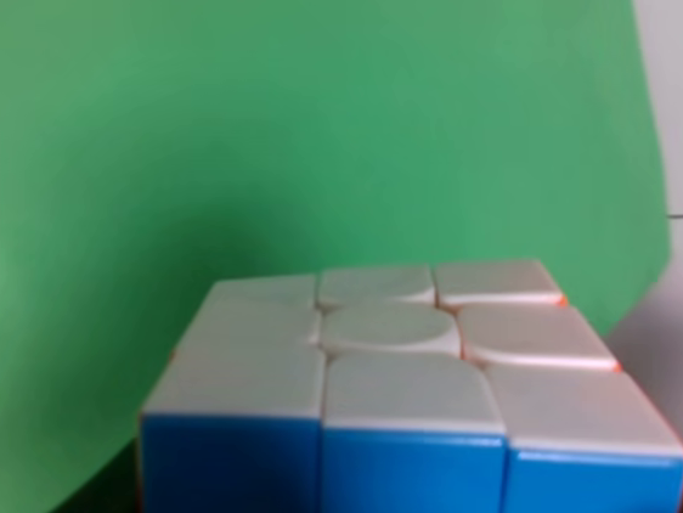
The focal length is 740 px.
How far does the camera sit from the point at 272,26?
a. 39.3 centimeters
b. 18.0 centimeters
a
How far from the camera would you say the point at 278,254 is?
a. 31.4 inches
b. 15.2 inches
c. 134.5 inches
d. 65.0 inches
b
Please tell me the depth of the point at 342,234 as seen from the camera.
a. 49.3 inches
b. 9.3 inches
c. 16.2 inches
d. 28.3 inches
c
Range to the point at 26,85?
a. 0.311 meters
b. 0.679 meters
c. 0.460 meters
a
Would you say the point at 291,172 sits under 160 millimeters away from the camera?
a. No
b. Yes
a
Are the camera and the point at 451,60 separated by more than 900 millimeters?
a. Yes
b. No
b
